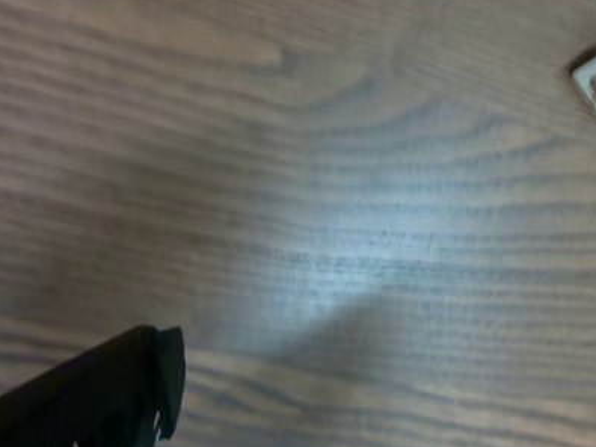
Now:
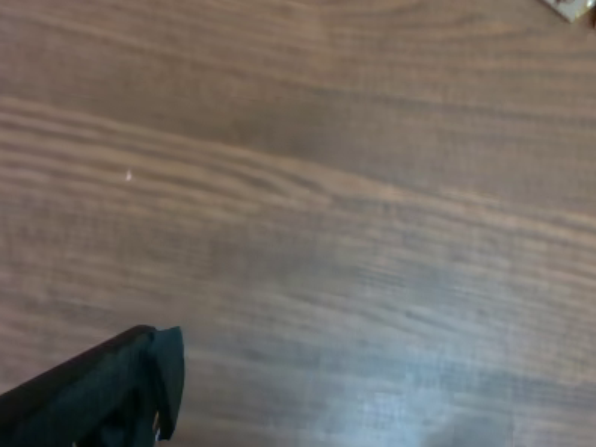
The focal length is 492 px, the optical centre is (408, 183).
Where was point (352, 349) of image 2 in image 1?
out of view
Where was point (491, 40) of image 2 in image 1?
[505, 159]
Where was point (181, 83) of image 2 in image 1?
[129, 261]
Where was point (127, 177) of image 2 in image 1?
hidden
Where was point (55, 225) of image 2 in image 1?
out of view
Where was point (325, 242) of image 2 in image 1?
out of view
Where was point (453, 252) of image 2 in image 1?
out of view
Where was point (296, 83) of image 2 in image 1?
[267, 250]
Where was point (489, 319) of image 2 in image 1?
out of view
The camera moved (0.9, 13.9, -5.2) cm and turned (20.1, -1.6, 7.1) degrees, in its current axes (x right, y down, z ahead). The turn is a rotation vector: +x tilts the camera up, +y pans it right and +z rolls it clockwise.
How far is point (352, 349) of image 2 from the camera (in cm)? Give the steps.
Match in image 1: out of view, so can't triangulate
Estimated depth ≈ 16.5 cm
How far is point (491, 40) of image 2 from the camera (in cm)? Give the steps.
Match in image 1: (505, 159)
Lens distortion: small
With the camera's turn undone = (505, 159) rotated by (-20.1, 1.6, -7.1) degrees = (531, 323)
Shift in y = 323 - 40 = 283 px
Pixels from centre = 323 - 183 = 140 px
Depth = (focal length * move down - pixels from centre * move ahead) / shift = (492 * 13.9 - 140 * (-5.2)) / 283 = (6838.8 - (-728)) / 283 = 7566.8 / 283 = 26.7 cm
